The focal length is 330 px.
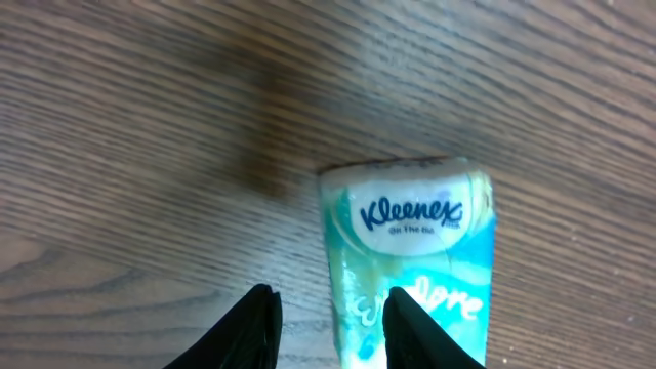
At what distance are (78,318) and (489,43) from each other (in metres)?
0.19

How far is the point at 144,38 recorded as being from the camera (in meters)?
0.10

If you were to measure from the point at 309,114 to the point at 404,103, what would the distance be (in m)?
0.03

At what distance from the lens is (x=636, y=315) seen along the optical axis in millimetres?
145

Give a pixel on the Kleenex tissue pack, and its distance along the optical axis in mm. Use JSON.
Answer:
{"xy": [411, 241], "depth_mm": 103}

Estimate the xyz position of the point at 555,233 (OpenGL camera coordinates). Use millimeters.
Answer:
(90, -19, -132)

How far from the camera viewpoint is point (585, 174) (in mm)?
125

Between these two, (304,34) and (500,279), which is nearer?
(304,34)

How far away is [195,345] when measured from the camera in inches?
2.42

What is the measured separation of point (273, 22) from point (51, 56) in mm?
72

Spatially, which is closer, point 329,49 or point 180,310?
point 329,49

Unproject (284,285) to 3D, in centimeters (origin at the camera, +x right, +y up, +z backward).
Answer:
(-1.8, -4.0, -13.5)

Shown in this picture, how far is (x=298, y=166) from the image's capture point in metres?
0.12

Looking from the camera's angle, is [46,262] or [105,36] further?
[46,262]

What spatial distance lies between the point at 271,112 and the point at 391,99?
1.62 inches

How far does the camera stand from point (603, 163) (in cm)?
12.4

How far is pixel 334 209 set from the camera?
10.4 centimetres

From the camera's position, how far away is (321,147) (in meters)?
0.12
